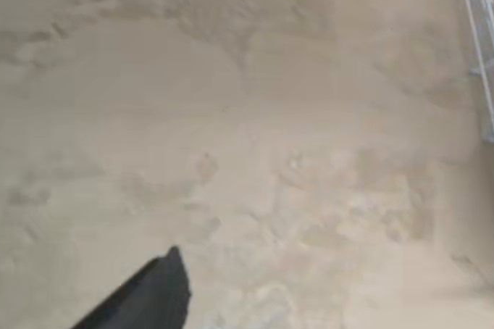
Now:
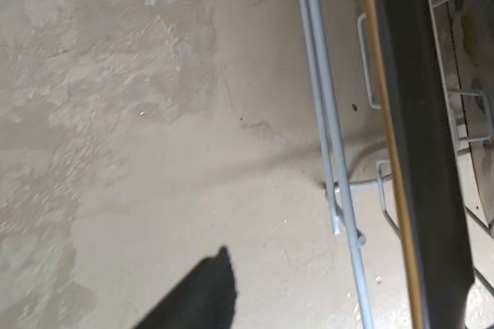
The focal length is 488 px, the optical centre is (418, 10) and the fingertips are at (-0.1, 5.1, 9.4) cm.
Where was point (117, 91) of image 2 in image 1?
[376, 217]
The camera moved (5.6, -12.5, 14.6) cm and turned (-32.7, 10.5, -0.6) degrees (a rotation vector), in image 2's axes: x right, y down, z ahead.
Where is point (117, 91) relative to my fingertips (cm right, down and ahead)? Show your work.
Same point in image 1: (376, 217)
Lens distortion: small
Corrected for the turn = (376, 217) rotated by (32.7, -10.5, 0.6) degrees = (286, -73)
Parallax in x = 286 − 117 = 169 px
Pixels from centre = 286 − 418 = -132 px
Depth = (focal length × move right − pixels from centre × move ahead) ÷ parallax = (488 × 5.6 − (-132) × 14.6) ÷ 169 = (2732.8 − (-1927.2)) ÷ 169 = 4660 ÷ 169 = 27.6 cm
Right of the camera ≈ -17.0 cm
Down from the camera ≈ 4.3 cm
Offset = (right, down, depth) − fingertips = (-17.0, 4.3, 27.6) − (-0.1, 5.1, 9.4) = (-16.9, -0.8, 18.2) cm
Would closing now pinch that exact spot? no
